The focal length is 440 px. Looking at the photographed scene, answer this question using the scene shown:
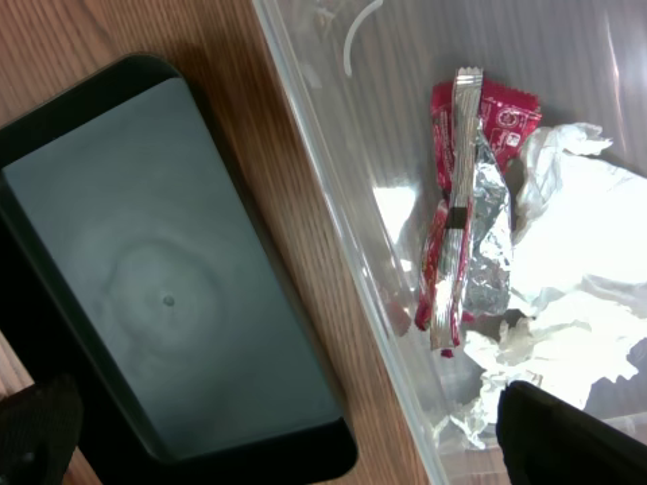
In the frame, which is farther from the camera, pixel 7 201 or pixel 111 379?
pixel 111 379

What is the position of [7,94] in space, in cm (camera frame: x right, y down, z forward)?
(-19.8, -9.3, 25.8)

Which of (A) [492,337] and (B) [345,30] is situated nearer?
(B) [345,30]

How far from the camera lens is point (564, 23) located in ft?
0.739

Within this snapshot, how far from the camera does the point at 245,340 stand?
0.970 feet

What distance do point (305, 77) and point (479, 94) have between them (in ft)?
0.310

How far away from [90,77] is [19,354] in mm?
187

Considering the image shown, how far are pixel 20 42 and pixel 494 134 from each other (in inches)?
10.68

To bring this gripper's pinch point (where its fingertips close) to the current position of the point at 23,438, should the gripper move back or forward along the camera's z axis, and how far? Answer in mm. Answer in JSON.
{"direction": "back", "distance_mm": 23}

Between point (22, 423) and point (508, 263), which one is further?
point (508, 263)

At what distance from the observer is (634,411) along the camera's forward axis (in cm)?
28.6

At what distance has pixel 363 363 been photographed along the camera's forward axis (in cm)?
29.4

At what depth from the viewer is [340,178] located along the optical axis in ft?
0.842

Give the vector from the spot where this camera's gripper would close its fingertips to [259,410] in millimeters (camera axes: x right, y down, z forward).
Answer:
(-38, 87, 217)

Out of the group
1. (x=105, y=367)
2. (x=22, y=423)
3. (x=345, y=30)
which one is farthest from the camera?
(x=105, y=367)

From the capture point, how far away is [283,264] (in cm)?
27.9

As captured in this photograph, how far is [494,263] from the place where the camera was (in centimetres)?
21.1

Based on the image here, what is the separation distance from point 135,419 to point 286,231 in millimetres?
194

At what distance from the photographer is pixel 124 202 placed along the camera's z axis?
10.73 inches

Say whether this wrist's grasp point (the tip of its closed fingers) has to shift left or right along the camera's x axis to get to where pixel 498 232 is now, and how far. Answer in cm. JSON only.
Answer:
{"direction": "right", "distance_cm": 8.7}

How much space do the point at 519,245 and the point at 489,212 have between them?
36 mm

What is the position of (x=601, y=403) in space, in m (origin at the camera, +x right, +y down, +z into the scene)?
(0.174, 0.101, 0.286)

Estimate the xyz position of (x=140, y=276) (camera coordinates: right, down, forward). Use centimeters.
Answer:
(-12.4, 2.3, 28.8)

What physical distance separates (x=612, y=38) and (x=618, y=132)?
47 mm

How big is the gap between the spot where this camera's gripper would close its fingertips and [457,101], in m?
0.153

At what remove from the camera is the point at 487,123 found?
204 millimetres

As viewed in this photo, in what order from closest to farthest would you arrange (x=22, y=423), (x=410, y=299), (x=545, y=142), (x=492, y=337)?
(x=22, y=423) < (x=545, y=142) < (x=492, y=337) < (x=410, y=299)
